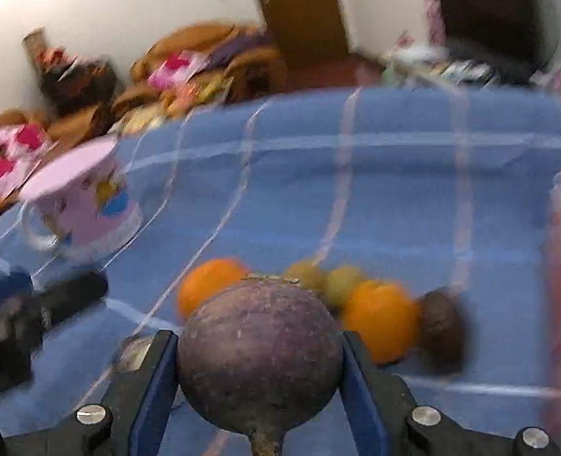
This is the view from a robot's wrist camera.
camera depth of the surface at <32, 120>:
121.0 inches
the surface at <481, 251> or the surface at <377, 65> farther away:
the surface at <377, 65>
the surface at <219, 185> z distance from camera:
13.4 inches
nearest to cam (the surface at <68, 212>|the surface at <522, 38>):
the surface at <68, 212>
